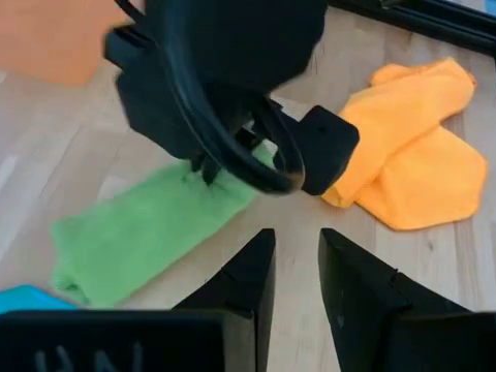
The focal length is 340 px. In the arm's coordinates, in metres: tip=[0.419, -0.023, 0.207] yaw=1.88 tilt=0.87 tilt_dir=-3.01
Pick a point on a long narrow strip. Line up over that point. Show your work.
Long narrow strip: at (138, 240)
Where the gripper would land: (229, 326)
Error right in the image ≈ -0.085 m
Error up in the image ≈ 0.067 m
Image right, in the arm's axes = (cos(yaw), sin(yaw)) = (cos(1.88), sin(1.88)) = (-0.304, 0.953)
Image up, in the arm's axes = (-sin(yaw), cos(yaw)) = (-0.953, -0.304)
Move = error right × image right + error up × image up = -0.085 × (-0.304, 0.953) + 0.067 × (-0.953, -0.304) = (-0.038, -0.101) m
New position = tip + move = (0.419, -0.023) + (-0.038, -0.101) = (0.381, -0.124) m
Distance to move = √((-0.038)² + (-0.101)²) = 0.108 m
Already lined up (within 0.02 m)? 0.108 ≥ 0.02, so no
